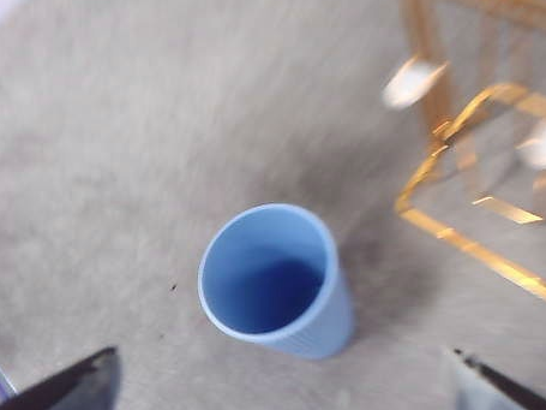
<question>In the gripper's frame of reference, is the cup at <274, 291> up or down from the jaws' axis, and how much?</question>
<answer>Down 8.6 cm</answer>
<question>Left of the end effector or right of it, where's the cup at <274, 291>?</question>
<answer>Left</answer>
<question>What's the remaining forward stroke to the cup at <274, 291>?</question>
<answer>~22.6 cm</answer>
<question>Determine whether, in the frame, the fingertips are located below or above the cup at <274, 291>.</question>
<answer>Below</answer>
